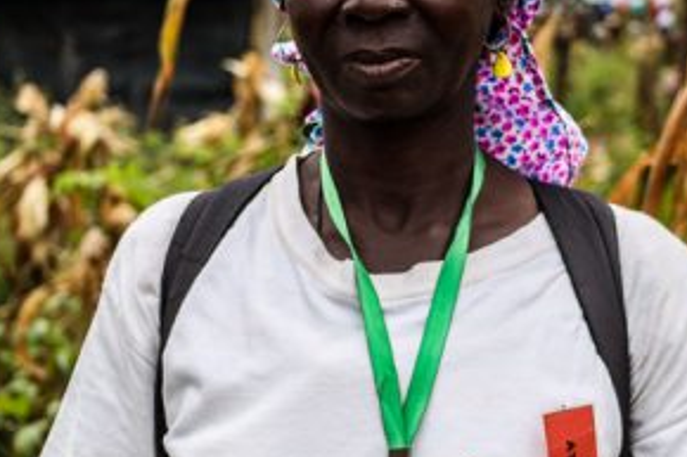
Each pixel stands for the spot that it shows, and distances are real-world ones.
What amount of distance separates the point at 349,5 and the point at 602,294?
0.30 metres

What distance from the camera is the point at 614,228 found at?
1.29 metres

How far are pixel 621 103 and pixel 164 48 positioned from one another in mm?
10882

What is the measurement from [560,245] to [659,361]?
0.40 feet

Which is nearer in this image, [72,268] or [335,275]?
[335,275]

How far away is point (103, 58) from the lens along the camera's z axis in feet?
36.7

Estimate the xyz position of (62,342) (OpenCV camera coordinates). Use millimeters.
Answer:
(-774, 314, 4363)

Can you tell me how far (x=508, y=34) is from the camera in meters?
1.35

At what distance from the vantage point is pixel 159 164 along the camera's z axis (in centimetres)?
702

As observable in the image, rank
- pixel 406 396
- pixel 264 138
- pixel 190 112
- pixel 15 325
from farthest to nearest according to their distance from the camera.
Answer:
pixel 190 112 > pixel 264 138 > pixel 15 325 > pixel 406 396

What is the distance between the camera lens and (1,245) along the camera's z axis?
5415mm

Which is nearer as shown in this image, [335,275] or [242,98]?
[335,275]

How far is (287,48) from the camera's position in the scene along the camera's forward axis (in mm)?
1372

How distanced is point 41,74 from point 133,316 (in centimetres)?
1025

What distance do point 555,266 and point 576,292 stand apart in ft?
0.11

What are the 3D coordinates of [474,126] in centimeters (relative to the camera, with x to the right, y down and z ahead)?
(12, -9, 139)

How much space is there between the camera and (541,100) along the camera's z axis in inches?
55.2

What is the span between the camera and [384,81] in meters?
1.23

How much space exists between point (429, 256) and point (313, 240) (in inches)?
3.8

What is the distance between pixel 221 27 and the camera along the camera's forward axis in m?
10.7

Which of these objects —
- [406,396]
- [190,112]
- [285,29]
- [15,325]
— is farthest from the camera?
[190,112]

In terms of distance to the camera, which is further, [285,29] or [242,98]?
[242,98]

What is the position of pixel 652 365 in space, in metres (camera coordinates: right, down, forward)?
(0.24, 0.11, 1.24)
